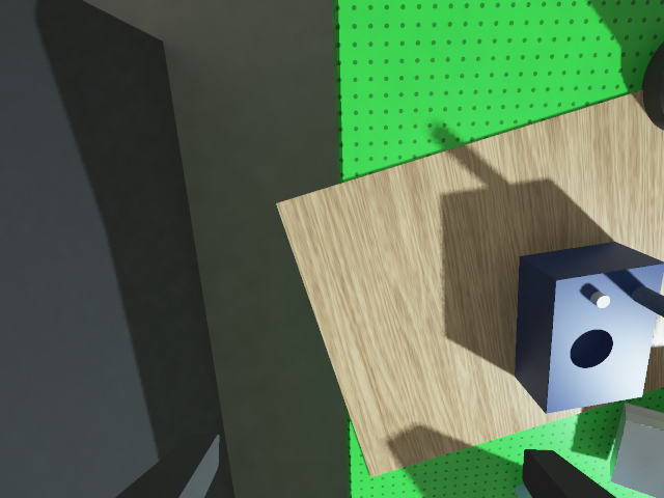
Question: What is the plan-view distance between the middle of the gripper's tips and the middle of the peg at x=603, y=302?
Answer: 24.3 centimetres

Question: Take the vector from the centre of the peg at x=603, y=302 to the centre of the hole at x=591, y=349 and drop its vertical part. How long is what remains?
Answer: 5.1 centimetres

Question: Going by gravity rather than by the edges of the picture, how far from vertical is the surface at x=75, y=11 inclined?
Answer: 0 deg

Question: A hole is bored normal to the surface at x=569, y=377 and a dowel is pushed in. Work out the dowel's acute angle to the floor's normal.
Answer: 0 deg

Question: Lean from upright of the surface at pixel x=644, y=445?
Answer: 53 deg

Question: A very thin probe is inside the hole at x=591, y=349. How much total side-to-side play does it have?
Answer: 4.0 centimetres

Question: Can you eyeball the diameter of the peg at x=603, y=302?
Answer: 1.2 centimetres

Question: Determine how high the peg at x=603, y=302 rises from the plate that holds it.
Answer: 0.8 centimetres

